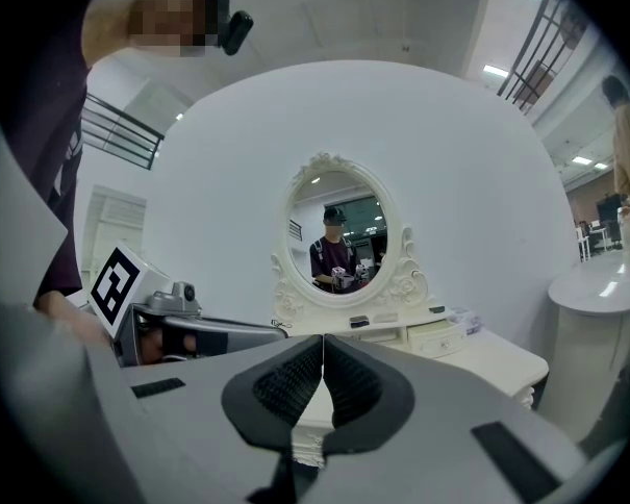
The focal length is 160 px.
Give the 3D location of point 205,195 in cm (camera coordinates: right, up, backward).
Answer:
(-77.0, 40.2, -96.4)

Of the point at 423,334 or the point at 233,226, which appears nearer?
the point at 423,334

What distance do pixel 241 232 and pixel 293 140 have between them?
589 mm

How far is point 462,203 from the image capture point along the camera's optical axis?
53.0 cm

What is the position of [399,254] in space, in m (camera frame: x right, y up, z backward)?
(0.328, -0.009, -0.565)

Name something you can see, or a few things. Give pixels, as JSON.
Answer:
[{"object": "mirror", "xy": [341, 249]}]

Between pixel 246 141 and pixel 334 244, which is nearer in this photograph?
pixel 334 244

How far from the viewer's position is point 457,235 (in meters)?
0.531

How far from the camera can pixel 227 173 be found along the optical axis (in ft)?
2.986

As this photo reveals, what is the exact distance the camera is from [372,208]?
26.14 inches

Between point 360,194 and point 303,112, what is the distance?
0.656 meters

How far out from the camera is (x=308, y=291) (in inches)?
25.88

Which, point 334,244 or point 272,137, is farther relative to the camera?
point 272,137

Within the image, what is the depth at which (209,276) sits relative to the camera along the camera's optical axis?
87.1 cm

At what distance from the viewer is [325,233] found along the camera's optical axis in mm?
727

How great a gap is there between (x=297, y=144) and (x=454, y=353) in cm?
110.0

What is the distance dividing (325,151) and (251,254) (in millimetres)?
640

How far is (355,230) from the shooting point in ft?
2.250
